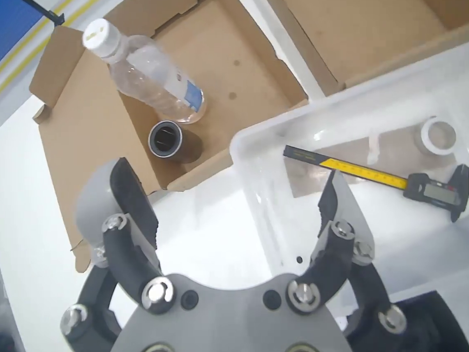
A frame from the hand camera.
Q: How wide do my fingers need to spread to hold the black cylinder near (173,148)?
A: About 4.4 centimetres
